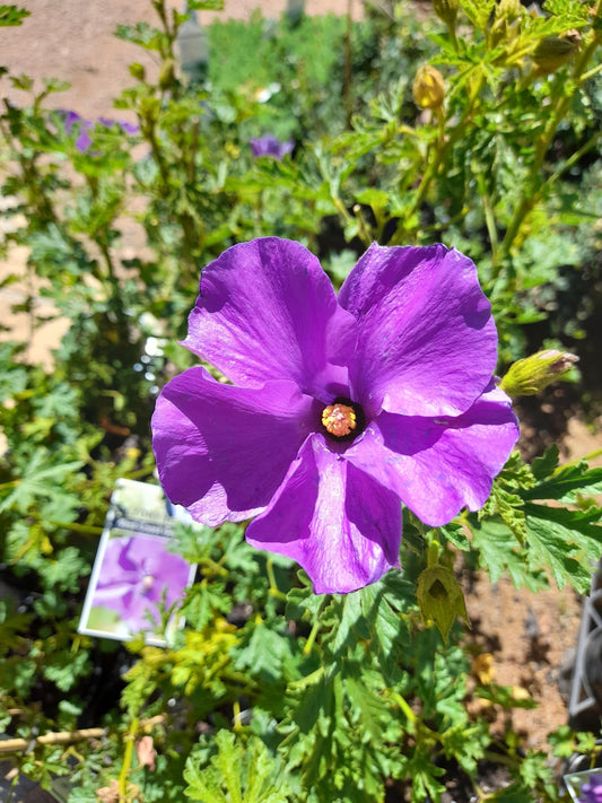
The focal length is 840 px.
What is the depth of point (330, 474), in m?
0.247
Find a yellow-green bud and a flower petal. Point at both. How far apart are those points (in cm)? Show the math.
Yellow-green bud: pixel (537, 372), depth ≈ 26.7 cm
Flower petal: pixel (269, 316), depth ≈ 24.8 cm
Gap in the image plane ≈ 8.6 cm
Depth gap = 26.7 - 24.8 = 1.9 cm
Straight-line distance = sqrt(gap in the image plane^2 + depth gap^2) = sqrt(8.6^2 + 1.9^2) = 8.8 cm
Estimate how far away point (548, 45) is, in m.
0.279
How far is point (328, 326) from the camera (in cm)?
24.6
